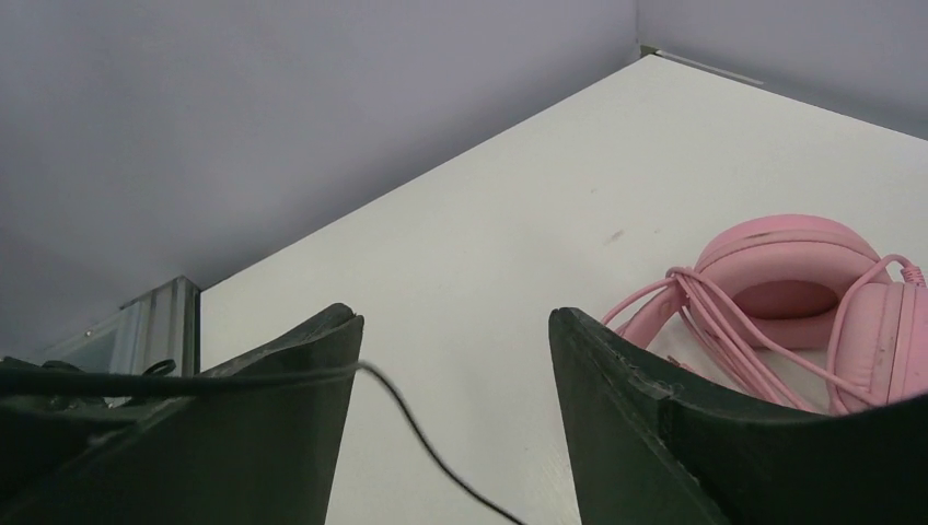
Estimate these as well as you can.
Query: how far is the hand from the pink headphones at the finger tips
Use centimeters.
Result: 23.9 cm
